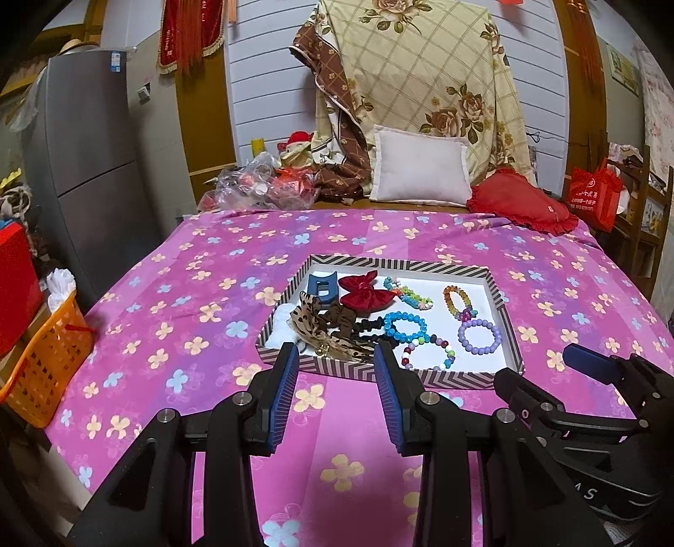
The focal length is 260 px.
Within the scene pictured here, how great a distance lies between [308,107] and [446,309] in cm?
108.1

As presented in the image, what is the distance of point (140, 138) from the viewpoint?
1.095 metres

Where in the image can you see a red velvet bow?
[365, 291]

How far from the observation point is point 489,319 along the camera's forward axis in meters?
0.345

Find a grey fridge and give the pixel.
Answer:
[92,160]

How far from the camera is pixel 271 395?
0.253 feet

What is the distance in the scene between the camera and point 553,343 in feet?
0.935

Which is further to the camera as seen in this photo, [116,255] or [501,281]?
[116,255]

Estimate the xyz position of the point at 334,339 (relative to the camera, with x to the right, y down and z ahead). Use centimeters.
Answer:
(-0.4, 7.1, 31.9)

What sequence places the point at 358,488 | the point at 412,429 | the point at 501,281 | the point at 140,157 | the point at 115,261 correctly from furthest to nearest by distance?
1. the point at 140,157
2. the point at 115,261
3. the point at 501,281
4. the point at 358,488
5. the point at 412,429

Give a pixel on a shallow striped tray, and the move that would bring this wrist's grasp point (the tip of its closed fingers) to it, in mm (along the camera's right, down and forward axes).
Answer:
(379, 263), offset (73, -68, 315)

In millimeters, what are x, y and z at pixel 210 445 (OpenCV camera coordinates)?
(-33, 43, 52)

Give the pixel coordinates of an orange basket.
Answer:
(46, 362)

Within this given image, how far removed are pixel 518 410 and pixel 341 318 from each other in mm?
263

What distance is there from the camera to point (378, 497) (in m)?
0.174

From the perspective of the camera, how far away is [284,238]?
0.623 metres

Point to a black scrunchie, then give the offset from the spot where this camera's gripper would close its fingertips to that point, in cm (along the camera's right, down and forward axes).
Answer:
(371, 325), offset (4.7, 2.5, 22.2)

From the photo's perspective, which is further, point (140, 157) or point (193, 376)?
point (140, 157)

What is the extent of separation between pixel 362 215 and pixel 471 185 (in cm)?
55.6

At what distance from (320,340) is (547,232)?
0.748m

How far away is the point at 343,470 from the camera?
0.658 ft

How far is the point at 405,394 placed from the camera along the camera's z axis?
77 millimetres

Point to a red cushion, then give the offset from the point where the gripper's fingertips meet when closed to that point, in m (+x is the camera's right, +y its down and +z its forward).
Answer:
[517, 202], offset (0.591, -0.298, 0.540)
